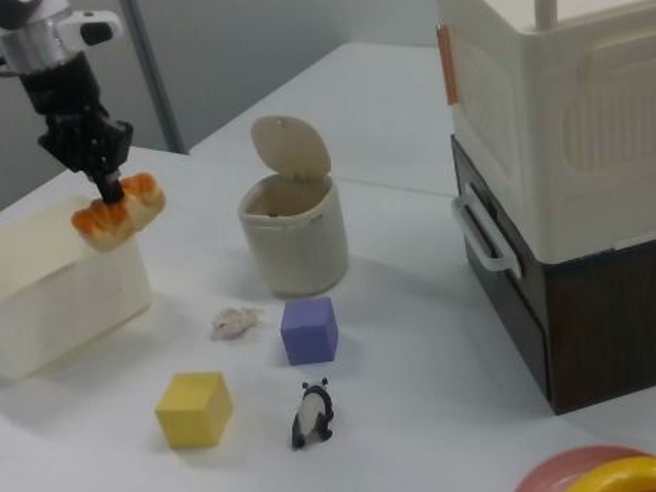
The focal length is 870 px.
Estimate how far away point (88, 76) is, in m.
0.99
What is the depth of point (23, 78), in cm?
97.5
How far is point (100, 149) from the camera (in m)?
1.03
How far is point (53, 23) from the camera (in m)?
0.94
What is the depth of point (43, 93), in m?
0.96
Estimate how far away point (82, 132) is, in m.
1.00
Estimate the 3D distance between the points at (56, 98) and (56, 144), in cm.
9.5
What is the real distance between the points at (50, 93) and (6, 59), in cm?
5.6
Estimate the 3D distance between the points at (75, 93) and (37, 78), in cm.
4.1
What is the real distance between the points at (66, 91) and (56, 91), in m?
0.01
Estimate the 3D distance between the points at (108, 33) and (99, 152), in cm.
14.3
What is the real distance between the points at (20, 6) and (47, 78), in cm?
11.8
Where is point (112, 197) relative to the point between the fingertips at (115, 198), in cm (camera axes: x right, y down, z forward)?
0.2, -0.1, -1.6
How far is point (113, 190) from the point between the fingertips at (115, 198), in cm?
2.0
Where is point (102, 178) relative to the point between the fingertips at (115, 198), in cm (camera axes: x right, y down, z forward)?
-0.5, -2.3, -2.8
